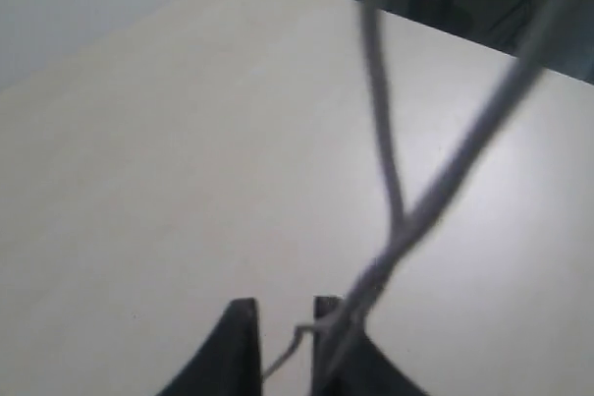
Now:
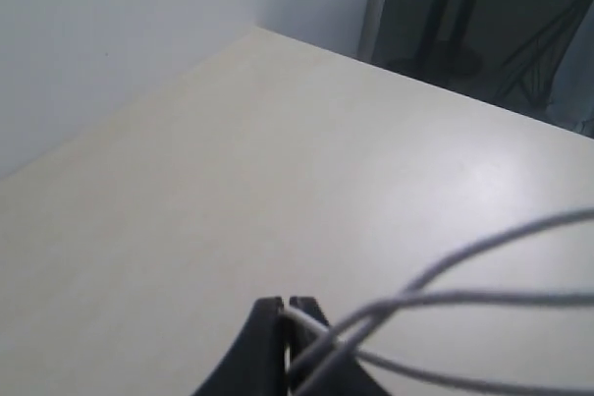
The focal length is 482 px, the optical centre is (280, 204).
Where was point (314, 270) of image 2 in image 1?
[318, 232]
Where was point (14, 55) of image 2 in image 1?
out of view
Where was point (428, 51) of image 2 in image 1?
[419, 7]
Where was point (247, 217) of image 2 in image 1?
[238, 169]
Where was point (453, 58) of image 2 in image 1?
[443, 16]
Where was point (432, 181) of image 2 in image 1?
[448, 133]
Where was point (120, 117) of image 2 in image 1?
[85, 50]
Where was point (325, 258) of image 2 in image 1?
[330, 218]
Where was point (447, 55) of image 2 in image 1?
[437, 13]
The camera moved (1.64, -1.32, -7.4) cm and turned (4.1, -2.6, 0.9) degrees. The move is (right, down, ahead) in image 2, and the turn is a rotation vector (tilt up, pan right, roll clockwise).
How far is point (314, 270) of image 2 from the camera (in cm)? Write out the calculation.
In image 1: (318, 232)
Lens distortion: small
With the camera's turn undone = (318, 232) rotated by (-4.1, 2.6, -0.9) degrees = (341, 266)
Disparity in x = 341 - 314 = 27 px
Pixels from centre = 341 - 280 = 61 px
Depth = (focal length × move right - pixels from centre × move ahead) / disparity = (482 × 1.64 - 61 × (-7.4)) / 27 = (790.48 - (-451.4)) / 27 = 1241.88 / 27 = 46.0 cm
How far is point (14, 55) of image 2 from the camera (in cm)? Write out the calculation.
In image 1: out of view, so can't triangulate
Depth by eye ≈ 47.7 cm
